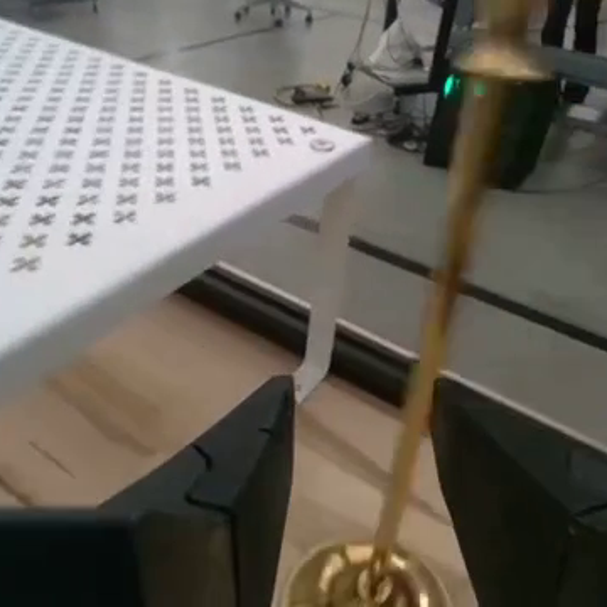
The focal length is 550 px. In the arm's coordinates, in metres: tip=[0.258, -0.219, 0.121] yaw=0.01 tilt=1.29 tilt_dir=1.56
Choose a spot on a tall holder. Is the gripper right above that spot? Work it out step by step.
Tall holder: pixel (358, 574)
Going straight down, the gripper lands at: (364, 408)
Error right in the image: about 0.012 m
Error up in the image: about 0.017 m, after correcting for the viewing angle (in raw pixels, the point is below the landing spot)
Image right, in the arm's axes = (cos(yaw), sin(yaw)) = (cos(0.01), sin(0.01)) = (1.000, 0.010)
Image up, in the arm's axes = (-sin(yaw), cos(yaw)) = (-0.010, 1.000)
Move = error right * image right + error up * image up = 0.012 * (1.000, 0.010) + 0.017 * (-0.010, 1.000) = (0.012, 0.017) m
Target = tip + move = (0.258, -0.219) + (0.012, 0.017) = (0.270, -0.202) m
Distance to move = sqrt(0.012^2 + 0.017^2) = 0.021 m
Lined up (within 0.02 m)? 0.021 >= 0.02, so no
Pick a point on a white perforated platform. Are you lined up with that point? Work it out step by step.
White perforated platform: pixel (17, 179)
Going straight down, the gripper lands at: (364, 408)
Error right in the image: about -0.104 m
Error up in the image: about 0.085 m
Image right, in the arm's axes = (cos(yaw), sin(yaw)) = (cos(0.01), sin(0.01)) = (1.000, 0.010)
Image up, in the arm's axes = (-sin(yaw), cos(yaw)) = (-0.010, 1.000)
Move = error right * image right + error up * image up = -0.104 * (1.000, 0.010) + 0.085 * (-0.010, 1.000) = (-0.105, 0.084) m
Target = tip + move = (0.258, -0.219) + (-0.105, 0.084) = (0.153, -0.135) m
Distance to move = sqrt((-0.105)^2 + 0.084^2) = 0.134 m
Lined up (within 0.02 m)? 0.134 >= 0.02, so no
